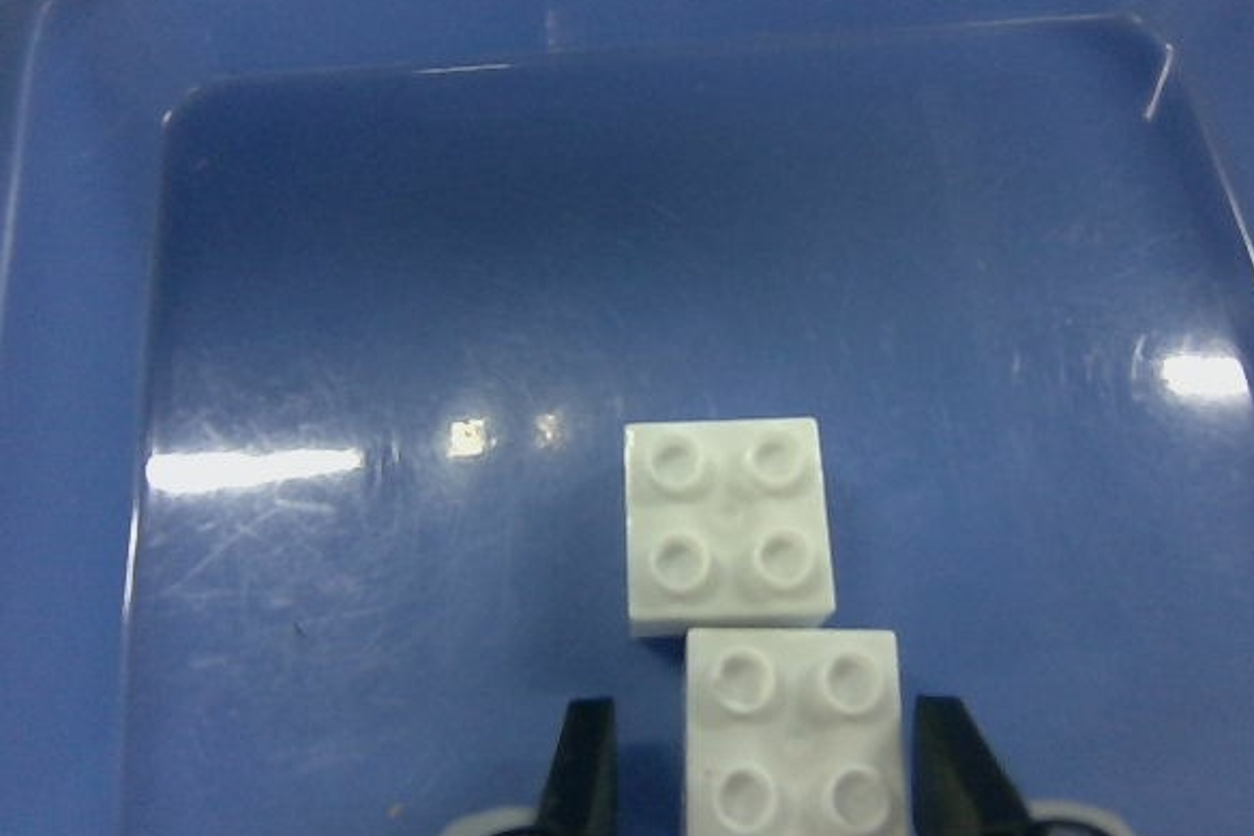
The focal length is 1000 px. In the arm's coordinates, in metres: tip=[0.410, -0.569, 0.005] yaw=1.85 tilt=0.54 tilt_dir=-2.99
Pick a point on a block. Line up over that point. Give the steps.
Block: pixel (794, 708)
Where the gripper would land: (763, 755)
Gap right in the picture ≈ 0.001 m
Gap up in the picture ≈ 0.005 m
Picture right, in the arm's axes = (cos(yaw), sin(yaw)) = (cos(1.85), sin(1.85)) = (-0.276, 0.961)
Picture up, in the arm's axes = (-sin(yaw), cos(yaw)) = (-0.961, -0.276)
Move = gap right * picture right + gap up * picture up = 0.001 * (-0.276, 0.961) + 0.005 * (-0.961, -0.276) = (-0.005, 0.000) m
Target = tip + move = (0.410, -0.569) + (-0.005, 0.000) = (0.405, -0.569) m
Distance to move = sqrt((-0.005)^2 + 0.000^2) = 0.005 m
Lined up to begin with (within 0.02 m)? 0.005 < 0.02, so yes
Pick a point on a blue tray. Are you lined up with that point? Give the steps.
Blue tray: pixel (978, 176)
Where the gripper would land: (763, 755)
Gap right in the picture ≈ 0.049 m
Gap up in the picture ≈ 0.112 m
Picture right, in the arm's axes = (cos(yaw), sin(yaw)) = (cos(1.85), sin(1.85)) = (-0.276, 0.961)
Picture up, in the arm's axes = (-sin(yaw), cos(yaw)) = (-0.961, -0.276)
Move = gap right * picture right + gap up * picture up = 0.049 * (-0.276, 0.961) + 0.112 * (-0.961, -0.276) = (-0.121, 0.016) m
Target = tip + move = (0.410, -0.569) + (-0.121, 0.016) = (0.289, -0.553) m
Distance to move = sqrt((-0.121)^2 + 0.016^2) = 0.122 m
Lined up (within 0.02 m)? 0.122 >= 0.02, so no
